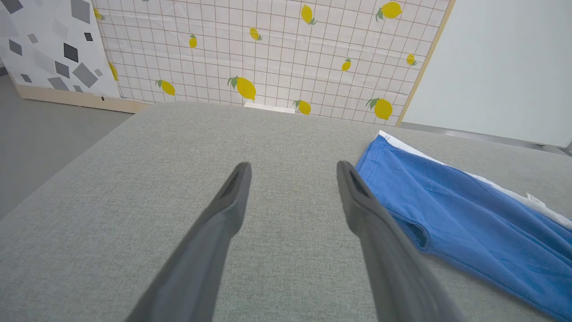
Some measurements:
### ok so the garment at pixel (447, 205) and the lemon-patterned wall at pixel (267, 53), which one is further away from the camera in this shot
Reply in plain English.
Seen from the camera, of the garment at pixel (447, 205) and the lemon-patterned wall at pixel (267, 53) the further one is the lemon-patterned wall.

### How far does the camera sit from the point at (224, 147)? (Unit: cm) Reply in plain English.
The distance between the lens and the point at (224, 147) is 30 centimeters.

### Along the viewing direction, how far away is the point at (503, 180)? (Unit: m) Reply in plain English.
In camera coordinates, the point at (503, 180) has a depth of 0.32 meters.

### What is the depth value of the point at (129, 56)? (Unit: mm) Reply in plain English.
The point at (129, 56) sits 841 millimeters from the camera.

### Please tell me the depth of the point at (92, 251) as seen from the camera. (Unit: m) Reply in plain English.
Measured from the camera, the point at (92, 251) is 0.18 meters away.

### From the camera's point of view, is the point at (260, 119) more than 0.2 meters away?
yes

